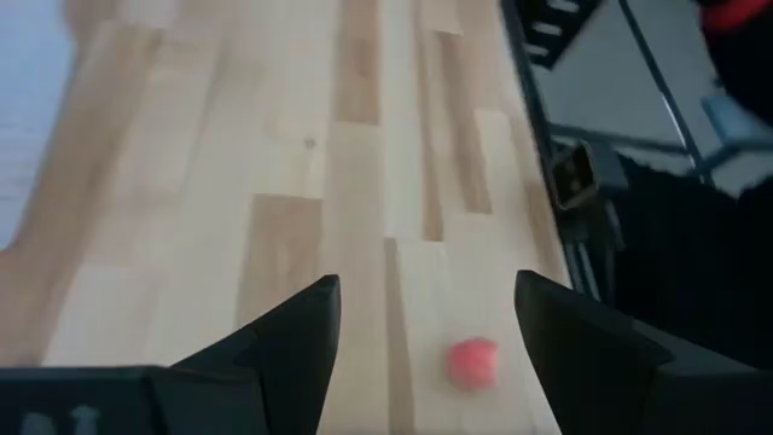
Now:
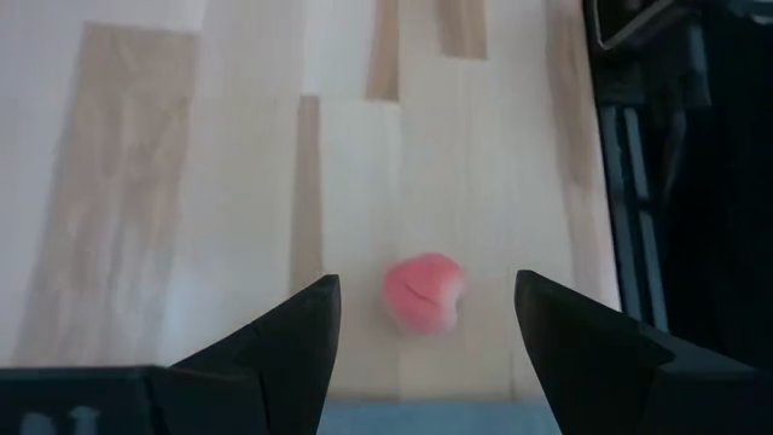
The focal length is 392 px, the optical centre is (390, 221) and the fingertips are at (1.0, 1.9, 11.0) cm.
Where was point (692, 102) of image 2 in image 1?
[615, 245]
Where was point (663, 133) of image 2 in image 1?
[602, 260]
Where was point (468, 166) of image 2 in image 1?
[489, 281]
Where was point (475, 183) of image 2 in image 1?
[495, 292]
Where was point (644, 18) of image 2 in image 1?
[583, 197]
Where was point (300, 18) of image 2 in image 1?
[380, 189]
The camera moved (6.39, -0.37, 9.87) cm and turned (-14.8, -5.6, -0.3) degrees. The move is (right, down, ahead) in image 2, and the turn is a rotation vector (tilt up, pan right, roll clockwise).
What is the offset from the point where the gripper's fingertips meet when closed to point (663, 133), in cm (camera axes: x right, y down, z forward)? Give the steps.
Same point in image 1: (602, 260)
Lens distortion: small, but the parallax is too slight for a reliable depth
Estimated depth: about 18.4 cm
Right of the camera: about 13.0 cm
Down from the camera: about -4.2 cm
From the fingertips = (right, down, depth) - fingertips = (13.0, -4.2, 18.4) - (1.0, 1.9, 11.0) = (12.0, -6.1, 7.4) cm
Between the fingers? no
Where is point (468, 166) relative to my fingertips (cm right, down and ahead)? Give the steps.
Same point in image 1: (489, 281)
Lens distortion: small
Corrected for the turn = (489, 281) rotated by (14.8, 5.6, 0.3) degrees = (530, 180)
Disparity in x = 530 - 468 = 62 px
Pixels from centre = 530 - 390 = 140 px
Depth = (focal length * move right - pixels from centre * move ahead) / disparity = (392 * 6.39 - 140 * 9.87) / 62 = (2504.88 - 1381.8) / 62 = 1123.08 / 62 = 18.1 cm
Right of the camera = (x - centre x) * depth / focal length = (468 - 390) * 18.1 / 392 = 3.6 cm
Down from the camera = (y - centre y) * depth / focal length = (166 - 221) * 18.1 / 392 = -2.5 cm
From the fingertips = (right, down, depth) - fingertips = (3.6, -2.5, 18.1) - (1.0, 1.9, 11.0) = (2.6, -4.4, 7.1) cm
Between the fingers? no
